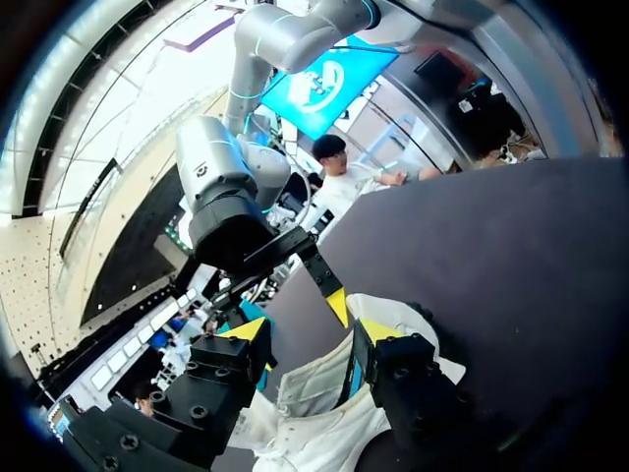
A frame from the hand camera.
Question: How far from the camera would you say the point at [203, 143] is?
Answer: 23.5cm

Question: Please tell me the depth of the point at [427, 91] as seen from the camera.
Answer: 117.8cm

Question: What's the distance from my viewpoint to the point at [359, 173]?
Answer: 142.1cm

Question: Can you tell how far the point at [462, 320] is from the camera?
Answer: 16.3cm

